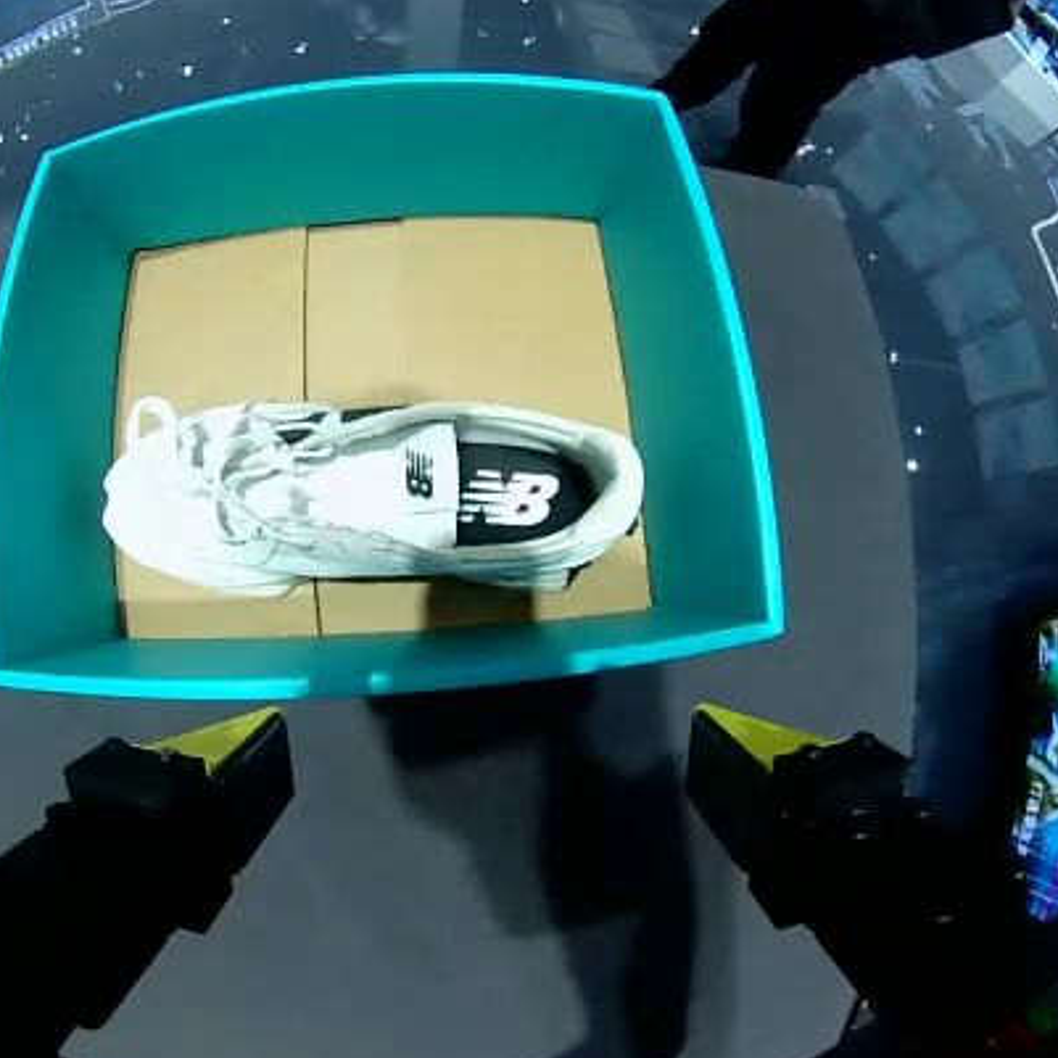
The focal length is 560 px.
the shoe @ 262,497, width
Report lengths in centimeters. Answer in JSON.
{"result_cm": 7.4}
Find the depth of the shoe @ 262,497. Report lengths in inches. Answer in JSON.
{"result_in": 9.5}
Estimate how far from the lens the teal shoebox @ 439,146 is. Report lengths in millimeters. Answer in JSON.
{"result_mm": 280}
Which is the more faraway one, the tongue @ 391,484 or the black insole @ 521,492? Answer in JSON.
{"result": "black insole"}
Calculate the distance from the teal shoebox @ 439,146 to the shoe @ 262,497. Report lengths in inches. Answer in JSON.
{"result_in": 9.0}
